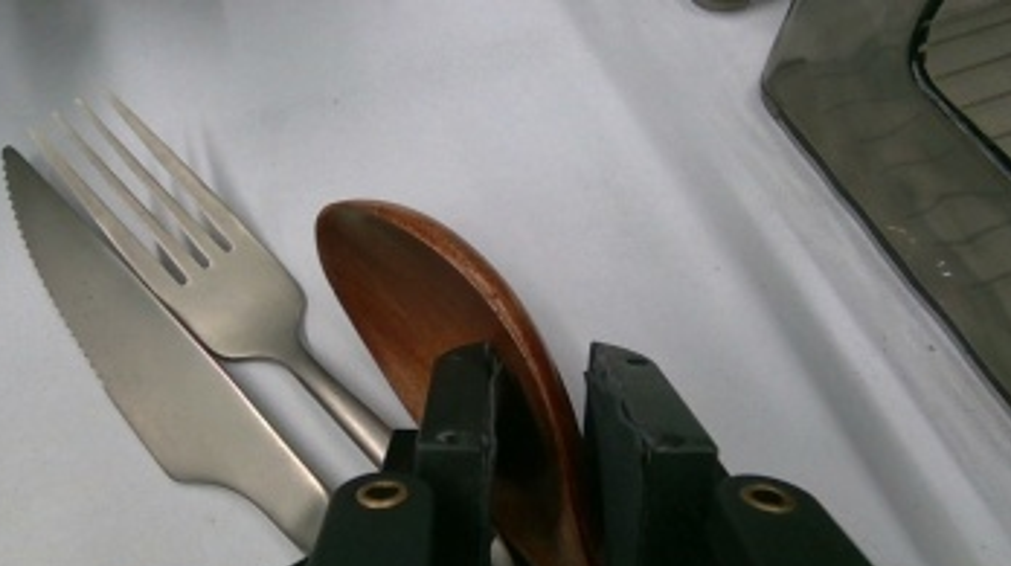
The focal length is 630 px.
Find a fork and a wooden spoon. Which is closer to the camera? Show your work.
Fork: pixel (216, 277), depth ≈ 13.6 cm
Wooden spoon: pixel (428, 297), depth ≈ 9.6 cm
Depths: 9.6 < 13.6
Closer to the camera: wooden spoon
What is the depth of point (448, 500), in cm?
6.8
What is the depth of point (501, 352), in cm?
9.0
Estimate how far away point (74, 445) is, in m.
0.122
